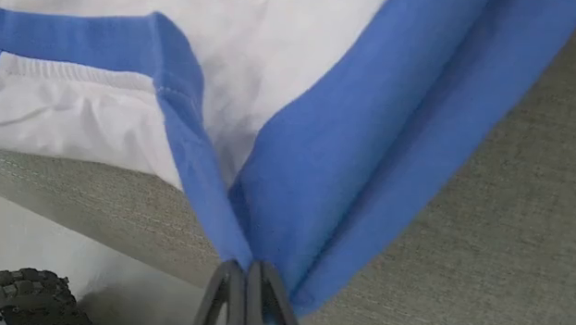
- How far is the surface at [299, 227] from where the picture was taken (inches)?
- about 4.5 in
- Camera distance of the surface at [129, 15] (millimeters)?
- about 195 mm
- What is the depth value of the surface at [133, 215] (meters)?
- about 0.220 m
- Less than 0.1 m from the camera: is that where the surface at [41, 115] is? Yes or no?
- no
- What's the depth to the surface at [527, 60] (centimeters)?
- about 12.2 cm
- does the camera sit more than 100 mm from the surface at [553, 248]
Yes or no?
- yes
